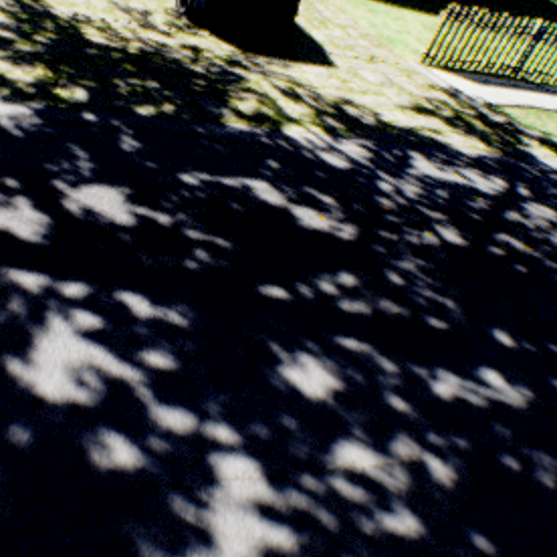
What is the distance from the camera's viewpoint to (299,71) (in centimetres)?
1077

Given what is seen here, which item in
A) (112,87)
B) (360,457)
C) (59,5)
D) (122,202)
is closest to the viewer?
(360,457)

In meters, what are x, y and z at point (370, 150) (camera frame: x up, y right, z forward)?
(1.82, 1.22, 9.34)

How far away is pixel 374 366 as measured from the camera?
596cm

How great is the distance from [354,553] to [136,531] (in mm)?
1411

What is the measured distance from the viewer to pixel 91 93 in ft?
25.1

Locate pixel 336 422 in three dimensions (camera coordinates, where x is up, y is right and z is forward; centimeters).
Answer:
(-105, 38, 529)

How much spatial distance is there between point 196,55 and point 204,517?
7507mm

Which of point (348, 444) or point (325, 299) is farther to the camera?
point (325, 299)

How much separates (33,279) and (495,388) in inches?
162

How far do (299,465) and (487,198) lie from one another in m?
5.79

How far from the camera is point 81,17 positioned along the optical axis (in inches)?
375

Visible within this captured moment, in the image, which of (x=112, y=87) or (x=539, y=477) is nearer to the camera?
(x=539, y=477)

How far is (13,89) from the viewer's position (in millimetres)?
7049

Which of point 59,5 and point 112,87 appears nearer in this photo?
point 112,87

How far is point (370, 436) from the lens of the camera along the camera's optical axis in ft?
17.5

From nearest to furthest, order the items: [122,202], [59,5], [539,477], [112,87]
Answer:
[539,477], [122,202], [112,87], [59,5]

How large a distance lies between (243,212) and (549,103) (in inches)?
368

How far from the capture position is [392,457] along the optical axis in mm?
5277

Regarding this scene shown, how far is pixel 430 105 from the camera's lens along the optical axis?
11.6 m

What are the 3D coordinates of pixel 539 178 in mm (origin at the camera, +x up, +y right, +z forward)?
(1584, 3791, 10696)

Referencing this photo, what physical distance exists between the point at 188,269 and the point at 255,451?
1809 millimetres

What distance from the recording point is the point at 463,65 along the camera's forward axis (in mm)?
13854
